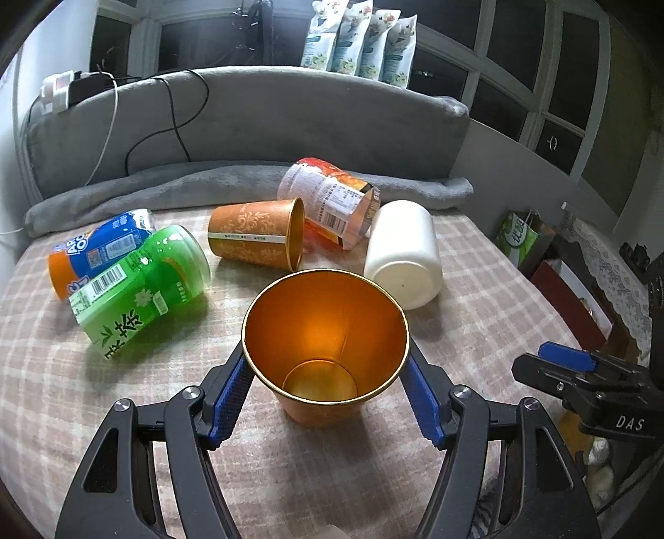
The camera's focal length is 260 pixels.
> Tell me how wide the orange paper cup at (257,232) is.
5.6 centimeters
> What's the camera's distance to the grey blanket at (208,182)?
31.0 centimeters
